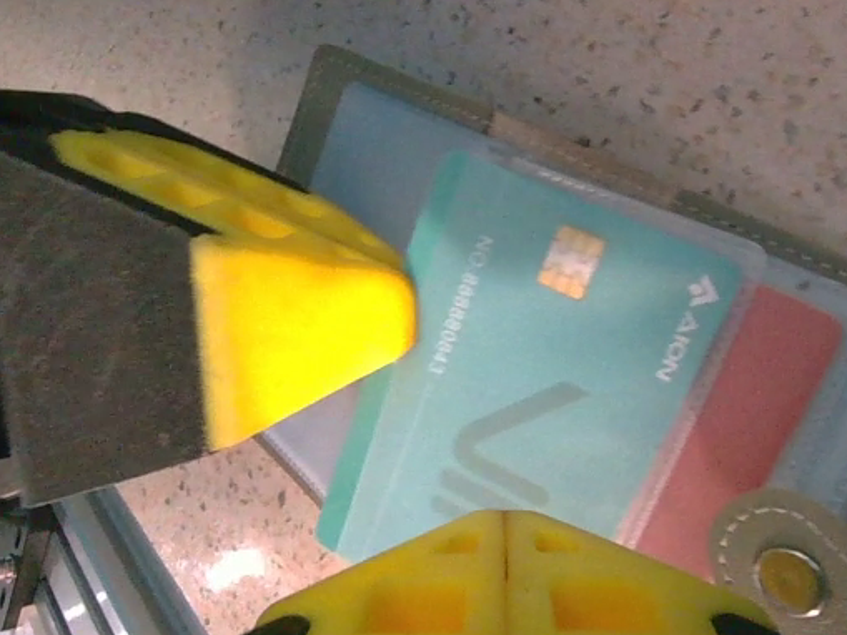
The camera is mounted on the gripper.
<question>Would the metal snap have a bigger row number than the red card near (767, 394) in an image array where row 0 is the top?</question>
<answer>Yes.</answer>
<question>Would at least one of these be false in the camera view: 'the metal snap is left of the gripper', 'the gripper is right of the metal snap'?</question>
<answer>Yes.</answer>
<question>Sweeping across the image from its left edge, which of the gold chip near (571, 261) or the metal snap would the gripper draw level with first?</question>
<answer>The gold chip.</answer>
<question>In a mirror-image copy of the picture, is the red card near (767, 394) farther left than the gold chip near (571, 261)?</question>
<answer>Yes.</answer>
<question>Moving the red card near (767, 394) away from the photo's centre by pushing: which side is the pusher on, right or left?</question>
<answer>Left.</answer>
